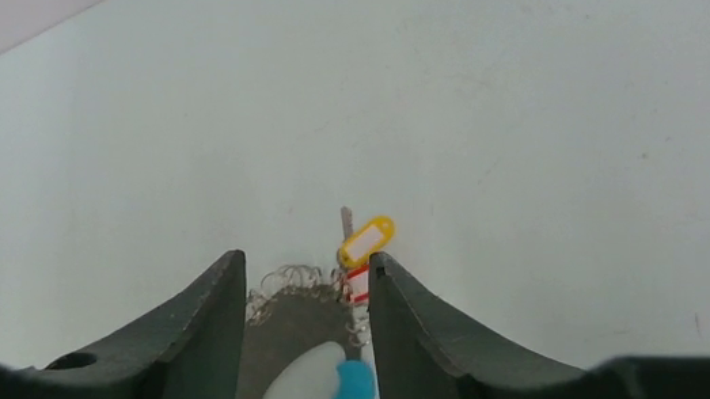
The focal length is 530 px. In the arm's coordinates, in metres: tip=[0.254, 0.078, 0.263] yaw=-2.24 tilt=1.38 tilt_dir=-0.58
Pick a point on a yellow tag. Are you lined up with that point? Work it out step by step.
Yellow tag: at (378, 232)
Where the gripper would land if it went straight down: (464, 382)
Error right in the image ≈ -0.050 m
Error up in the image ≈ 0.112 m
Image right, in the arm's axes = (cos(yaw), sin(yaw)) = (cos(-2.24), sin(-2.24)) = (-0.620, -0.784)
Image up, in the arm's axes = (-sin(yaw), cos(yaw)) = (0.784, -0.620)
Move = error right * image right + error up * image up = -0.050 * (-0.620, -0.784) + 0.112 * (0.784, -0.620) = (0.119, -0.030) m
Target = tip + move = (0.254, 0.078) + (0.119, -0.030) = (0.373, 0.048) m
Length of the move = sqrt(0.119^2 + (-0.030)^2) = 0.123 m
Lined up (within 0.02 m)? 0.123 >= 0.02, so no
